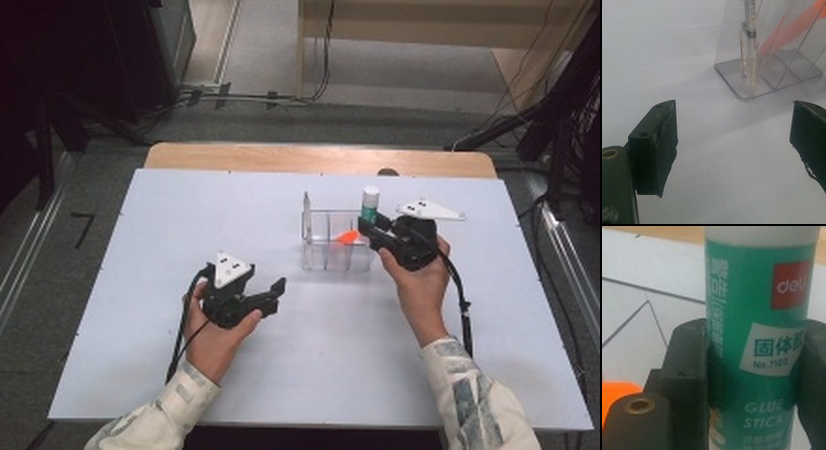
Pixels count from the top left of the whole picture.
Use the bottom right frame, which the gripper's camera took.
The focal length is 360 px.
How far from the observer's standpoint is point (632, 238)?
16.38 inches

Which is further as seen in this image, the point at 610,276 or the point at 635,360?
the point at 610,276

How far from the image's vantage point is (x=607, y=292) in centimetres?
16.3

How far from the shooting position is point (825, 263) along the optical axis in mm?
354

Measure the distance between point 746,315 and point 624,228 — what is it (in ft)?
1.450

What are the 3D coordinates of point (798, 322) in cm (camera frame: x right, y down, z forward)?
(2.1, -0.4, 8.8)

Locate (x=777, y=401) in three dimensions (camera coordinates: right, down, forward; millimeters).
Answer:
(17, 17, 93)

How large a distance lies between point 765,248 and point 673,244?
1.060ft

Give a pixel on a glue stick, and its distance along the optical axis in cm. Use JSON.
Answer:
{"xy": [759, 333], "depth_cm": 8.6}

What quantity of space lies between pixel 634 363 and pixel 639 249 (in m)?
0.268

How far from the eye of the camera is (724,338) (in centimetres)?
9.1

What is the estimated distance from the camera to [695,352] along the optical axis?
8.9 centimetres

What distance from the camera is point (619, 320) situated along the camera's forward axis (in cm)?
16.8

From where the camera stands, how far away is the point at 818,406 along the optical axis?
83mm

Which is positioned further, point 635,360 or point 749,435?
point 635,360

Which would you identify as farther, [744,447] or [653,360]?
[653,360]

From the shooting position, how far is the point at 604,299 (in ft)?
0.542
